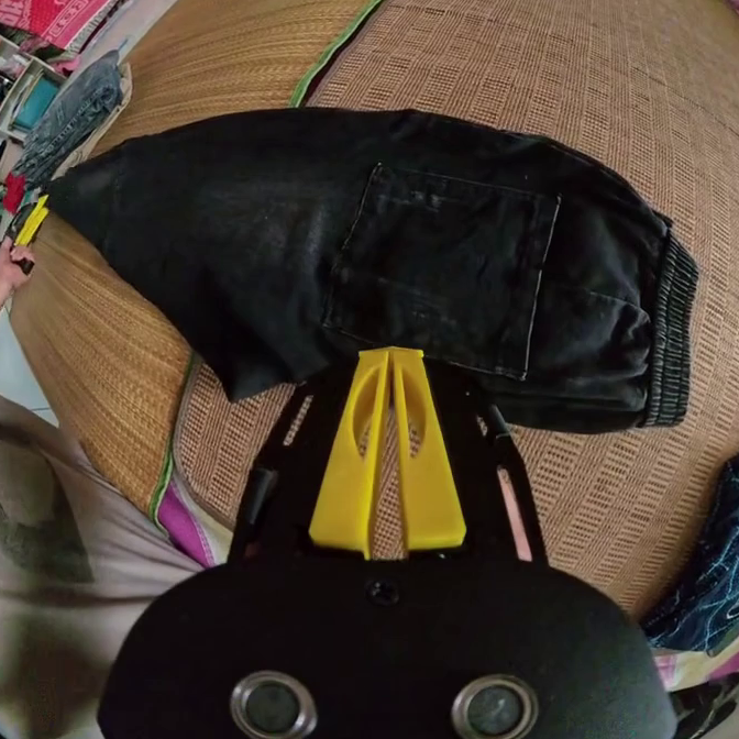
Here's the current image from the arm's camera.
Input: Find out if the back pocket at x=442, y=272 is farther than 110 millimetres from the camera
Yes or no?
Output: Yes.
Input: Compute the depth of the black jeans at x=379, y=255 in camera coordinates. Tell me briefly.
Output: The black jeans at x=379, y=255 is at a depth of 234 millimetres.
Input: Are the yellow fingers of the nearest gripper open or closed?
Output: The gripper is nearly closed, with its yellow fingertips close together.
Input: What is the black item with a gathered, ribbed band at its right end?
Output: A pair of black pants
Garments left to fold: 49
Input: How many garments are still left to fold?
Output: 49 garments
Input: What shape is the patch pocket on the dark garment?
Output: The pocket is roughly rectangular.
